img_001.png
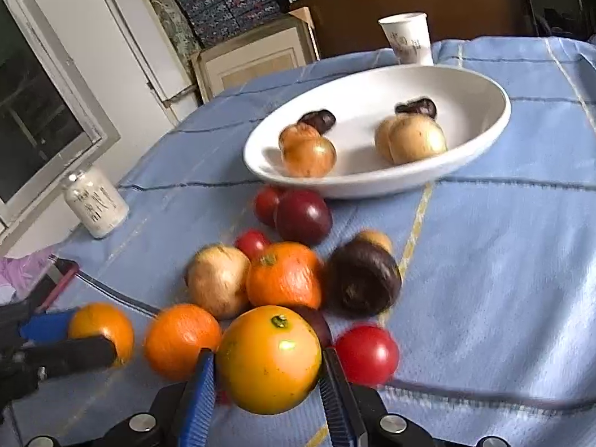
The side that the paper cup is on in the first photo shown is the right.
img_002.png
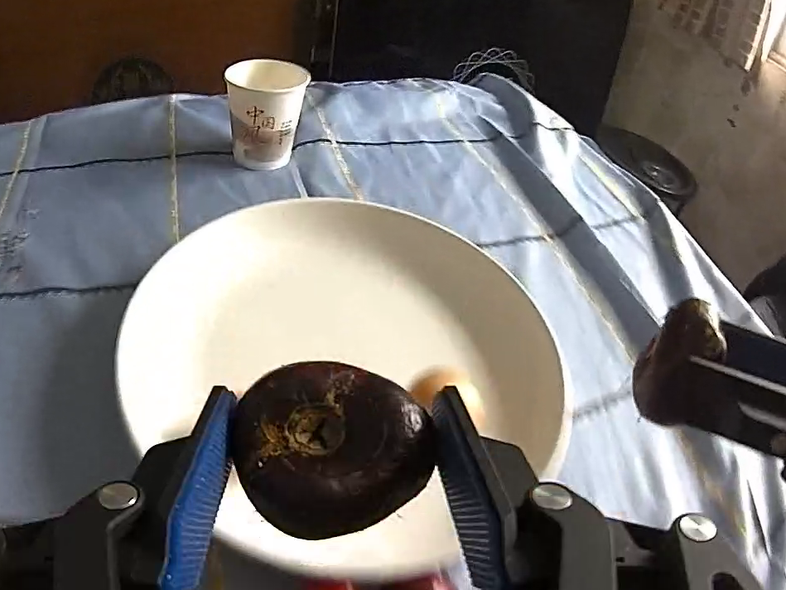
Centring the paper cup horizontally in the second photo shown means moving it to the right.
